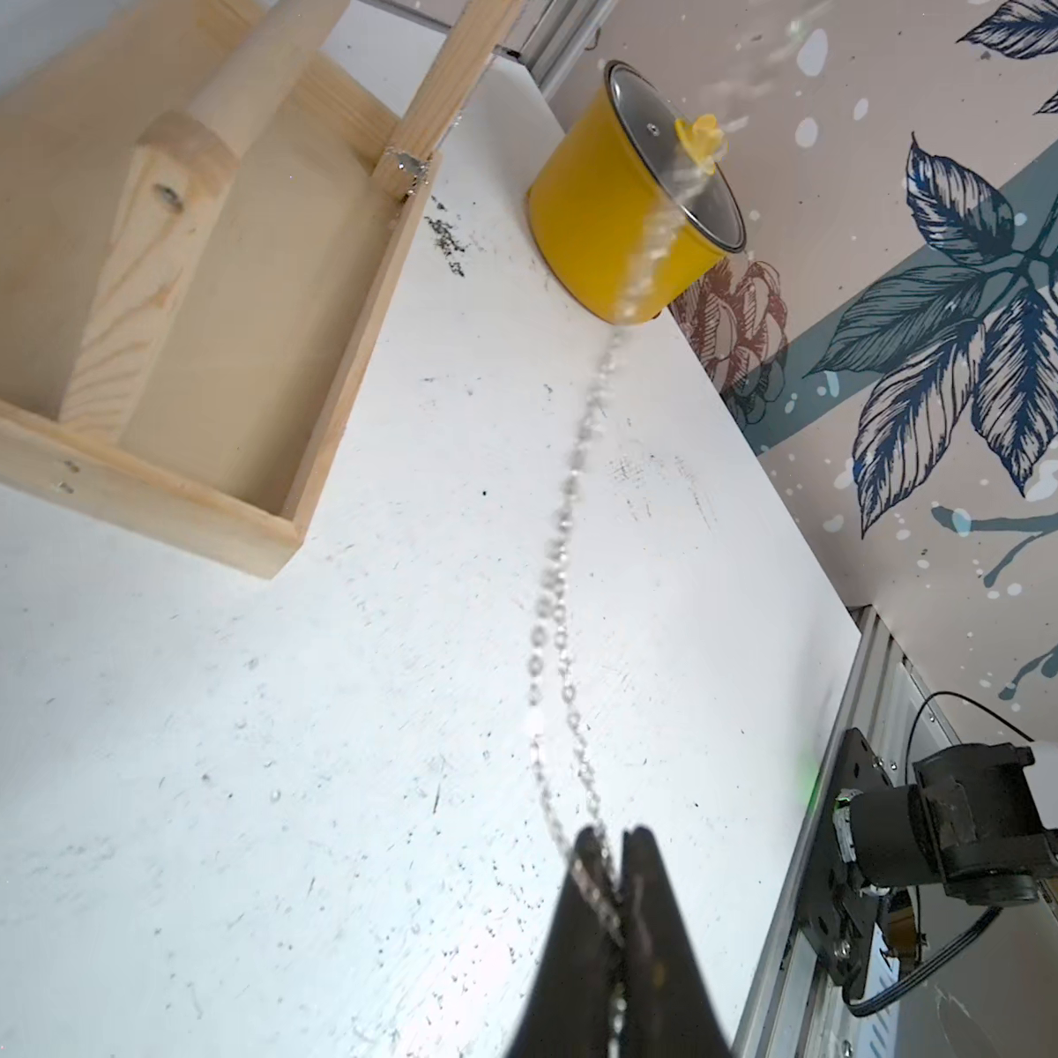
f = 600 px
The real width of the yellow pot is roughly 15.8 cm.
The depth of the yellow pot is 46.0 cm.
